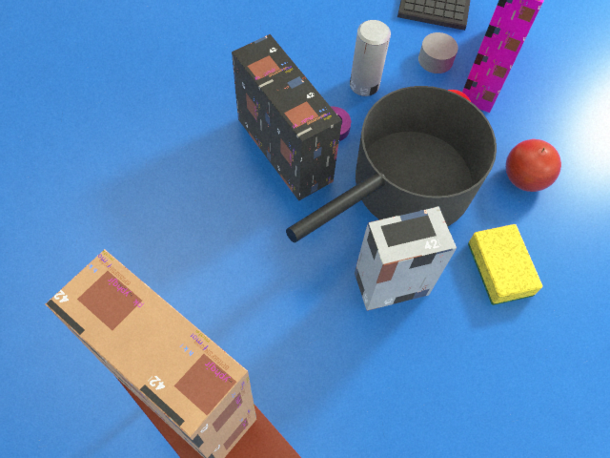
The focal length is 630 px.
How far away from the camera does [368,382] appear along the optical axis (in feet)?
2.86

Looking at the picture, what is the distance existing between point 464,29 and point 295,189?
483 mm

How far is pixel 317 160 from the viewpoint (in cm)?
92.6

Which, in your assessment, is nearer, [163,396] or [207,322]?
[163,396]

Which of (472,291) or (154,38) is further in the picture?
(154,38)

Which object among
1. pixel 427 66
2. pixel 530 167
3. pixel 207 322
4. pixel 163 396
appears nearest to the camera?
pixel 163 396

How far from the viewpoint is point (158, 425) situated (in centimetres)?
64.9

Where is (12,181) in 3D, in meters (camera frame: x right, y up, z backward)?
(-0.466, 0.075, -0.997)

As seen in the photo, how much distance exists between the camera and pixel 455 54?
3.620ft

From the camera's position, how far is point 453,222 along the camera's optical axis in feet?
3.24

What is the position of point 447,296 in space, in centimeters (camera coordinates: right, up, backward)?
(21.3, -10.0, -93.5)

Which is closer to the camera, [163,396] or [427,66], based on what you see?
[163,396]

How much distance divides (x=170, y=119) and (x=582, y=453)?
2.642 feet

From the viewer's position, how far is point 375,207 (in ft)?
3.19

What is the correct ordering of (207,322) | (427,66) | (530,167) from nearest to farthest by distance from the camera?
(207,322) < (530,167) < (427,66)

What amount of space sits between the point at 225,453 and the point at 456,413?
370 mm

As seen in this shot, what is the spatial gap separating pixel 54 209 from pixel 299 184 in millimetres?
385

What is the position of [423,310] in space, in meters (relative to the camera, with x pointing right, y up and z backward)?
(0.175, -0.120, -0.923)

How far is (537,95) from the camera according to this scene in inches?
43.87

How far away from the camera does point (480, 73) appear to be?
102.7cm

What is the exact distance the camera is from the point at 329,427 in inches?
33.17

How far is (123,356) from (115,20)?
33.99 inches

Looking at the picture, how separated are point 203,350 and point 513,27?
70.7 centimetres
